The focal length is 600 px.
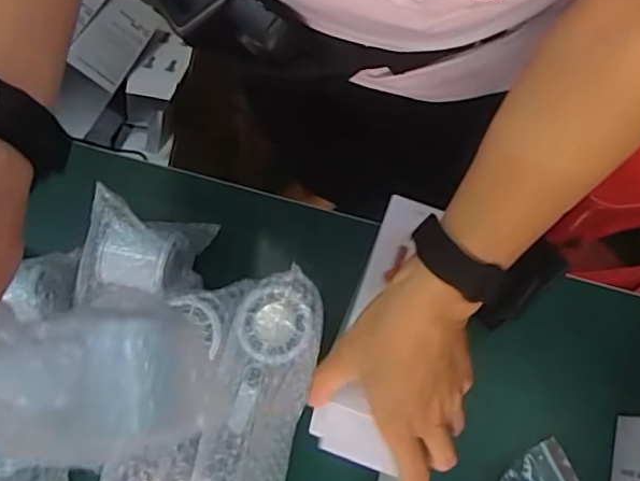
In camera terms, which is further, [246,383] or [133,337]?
[246,383]

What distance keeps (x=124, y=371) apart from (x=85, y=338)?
0.076 feet

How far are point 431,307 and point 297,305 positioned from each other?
0.119 meters

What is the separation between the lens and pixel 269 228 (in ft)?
2.016

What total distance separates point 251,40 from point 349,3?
75 mm

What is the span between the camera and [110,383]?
279 mm

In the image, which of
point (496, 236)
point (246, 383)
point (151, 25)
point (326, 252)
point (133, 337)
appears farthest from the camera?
point (151, 25)

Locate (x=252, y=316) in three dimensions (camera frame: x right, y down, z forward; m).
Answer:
(-0.049, 0.056, 0.459)

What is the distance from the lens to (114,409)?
0.279 metres

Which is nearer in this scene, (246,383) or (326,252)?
(246,383)

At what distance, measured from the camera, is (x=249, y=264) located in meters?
0.594

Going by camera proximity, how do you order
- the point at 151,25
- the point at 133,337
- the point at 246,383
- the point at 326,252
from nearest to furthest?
the point at 133,337
the point at 246,383
the point at 326,252
the point at 151,25

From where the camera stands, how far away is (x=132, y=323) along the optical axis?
0.296m

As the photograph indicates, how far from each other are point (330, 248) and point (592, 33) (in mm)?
378

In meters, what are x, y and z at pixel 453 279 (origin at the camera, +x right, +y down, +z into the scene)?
(0.084, 0.023, 0.370)

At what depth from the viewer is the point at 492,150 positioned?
0.351m

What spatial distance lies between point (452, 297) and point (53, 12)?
10.56 inches

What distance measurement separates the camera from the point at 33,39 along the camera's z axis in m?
0.286

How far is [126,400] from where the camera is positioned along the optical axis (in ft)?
0.931

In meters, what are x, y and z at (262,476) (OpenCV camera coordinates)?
(-0.038, 0.163, 0.435)

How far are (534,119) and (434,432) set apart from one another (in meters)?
0.207

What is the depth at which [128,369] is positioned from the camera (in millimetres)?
286
